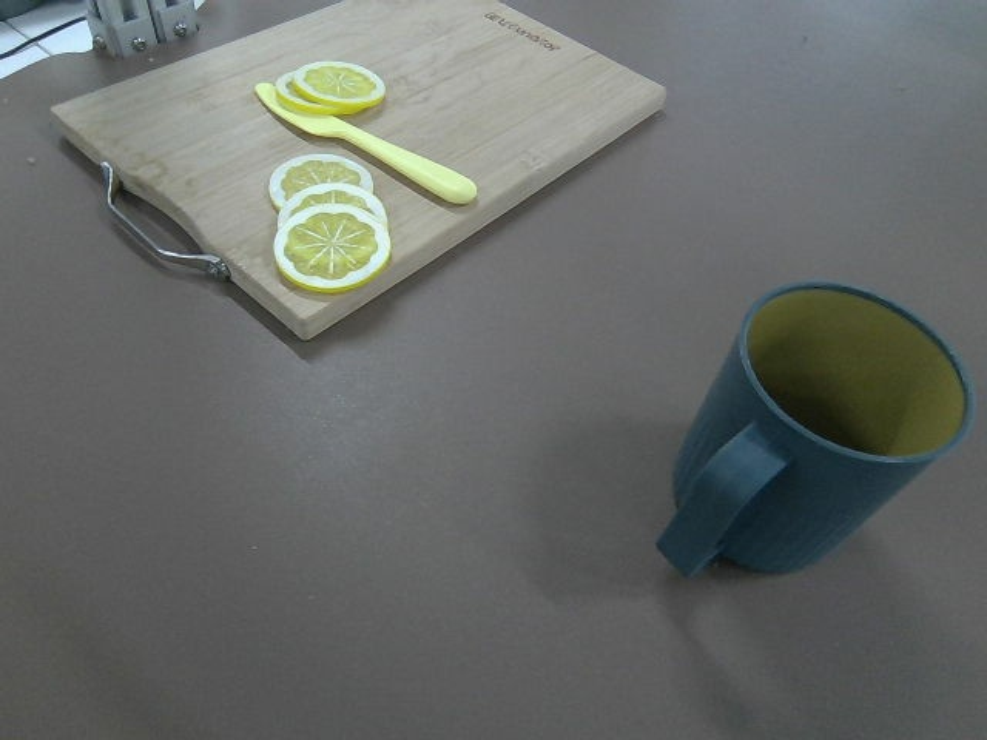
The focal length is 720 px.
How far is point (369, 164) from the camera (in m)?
0.424
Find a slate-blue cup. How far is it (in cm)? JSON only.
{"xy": [838, 396], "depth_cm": 30.7}
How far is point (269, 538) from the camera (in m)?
0.294
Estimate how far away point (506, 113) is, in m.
0.473
